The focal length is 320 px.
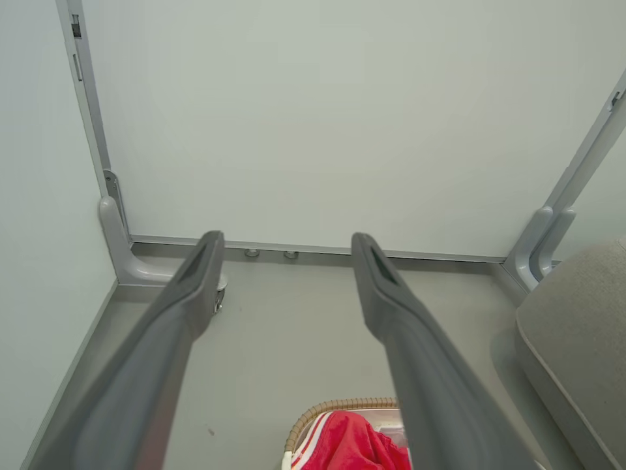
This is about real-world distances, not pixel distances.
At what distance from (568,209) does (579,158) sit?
13.1 centimetres

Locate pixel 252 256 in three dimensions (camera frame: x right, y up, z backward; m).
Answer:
(-0.156, -0.054, -0.826)

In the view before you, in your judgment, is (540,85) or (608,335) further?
(540,85)

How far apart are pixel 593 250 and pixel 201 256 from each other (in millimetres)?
656

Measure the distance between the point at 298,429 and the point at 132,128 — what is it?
556mm

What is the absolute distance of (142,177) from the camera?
60.4 centimetres

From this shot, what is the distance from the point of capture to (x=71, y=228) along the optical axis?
0.409m

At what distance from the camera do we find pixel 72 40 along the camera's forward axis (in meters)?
0.364

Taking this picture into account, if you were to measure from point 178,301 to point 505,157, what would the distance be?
77.8cm

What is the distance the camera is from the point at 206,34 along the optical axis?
1.551ft

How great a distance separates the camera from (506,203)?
769 mm

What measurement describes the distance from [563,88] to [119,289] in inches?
38.95

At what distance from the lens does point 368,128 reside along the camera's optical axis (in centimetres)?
61.0

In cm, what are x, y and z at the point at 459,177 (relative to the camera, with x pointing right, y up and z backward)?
(31.5, 12.6, -70.8)

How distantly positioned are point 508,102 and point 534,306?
38.1 centimetres

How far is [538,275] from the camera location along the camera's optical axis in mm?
879

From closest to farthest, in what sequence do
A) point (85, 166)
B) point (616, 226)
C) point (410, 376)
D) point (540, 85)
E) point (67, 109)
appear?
point (410, 376) → point (67, 109) → point (85, 166) → point (540, 85) → point (616, 226)

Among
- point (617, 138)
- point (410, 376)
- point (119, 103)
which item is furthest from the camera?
point (617, 138)

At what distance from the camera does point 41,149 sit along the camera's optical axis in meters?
0.330

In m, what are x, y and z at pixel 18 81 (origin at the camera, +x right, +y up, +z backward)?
(-0.304, 0.159, -0.282)

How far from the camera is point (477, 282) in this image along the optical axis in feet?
2.931

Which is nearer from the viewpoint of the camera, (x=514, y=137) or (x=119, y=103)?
(x=119, y=103)

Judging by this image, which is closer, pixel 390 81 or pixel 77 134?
pixel 77 134
